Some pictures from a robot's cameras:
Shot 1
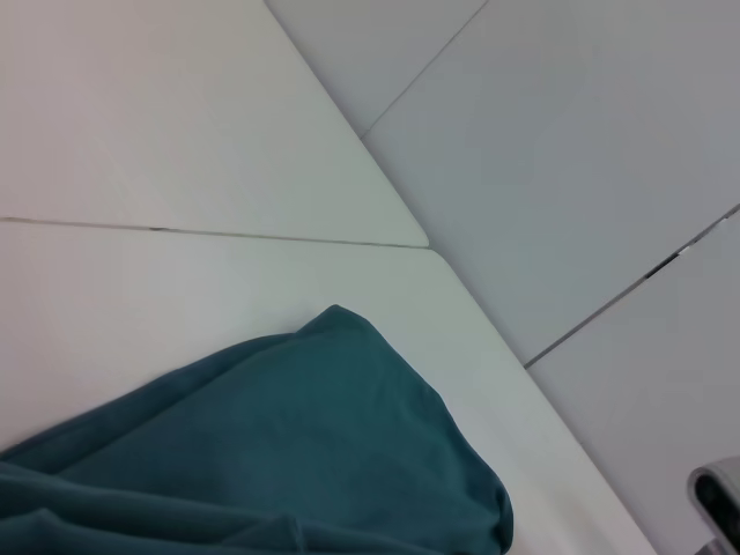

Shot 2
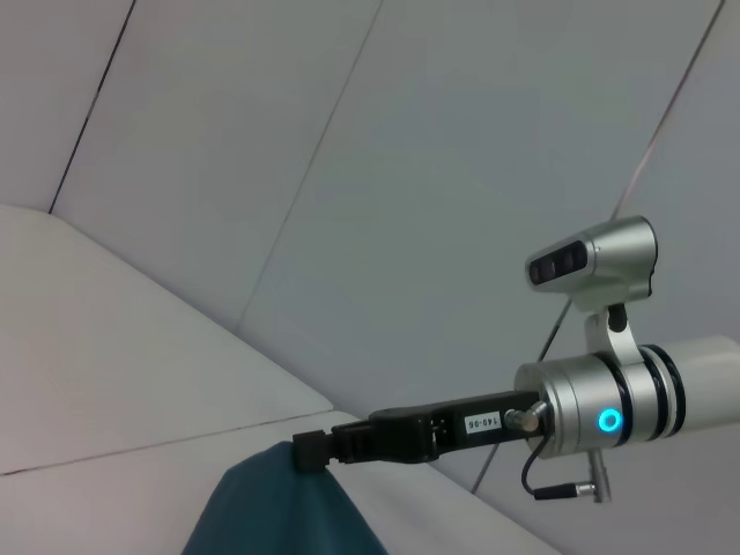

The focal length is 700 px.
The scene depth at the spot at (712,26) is 733mm.
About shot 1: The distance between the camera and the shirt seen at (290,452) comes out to 438mm.
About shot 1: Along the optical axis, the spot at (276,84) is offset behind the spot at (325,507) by 451mm.
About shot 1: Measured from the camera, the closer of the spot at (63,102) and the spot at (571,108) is the spot at (63,102).
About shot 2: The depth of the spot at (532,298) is 797mm.
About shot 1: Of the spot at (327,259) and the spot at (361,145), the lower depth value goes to the spot at (327,259).
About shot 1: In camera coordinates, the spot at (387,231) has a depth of 829mm.
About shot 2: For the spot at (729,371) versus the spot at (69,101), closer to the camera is the spot at (729,371).
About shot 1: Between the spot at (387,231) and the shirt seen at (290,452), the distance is 431mm.
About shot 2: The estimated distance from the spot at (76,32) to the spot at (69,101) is 101mm.
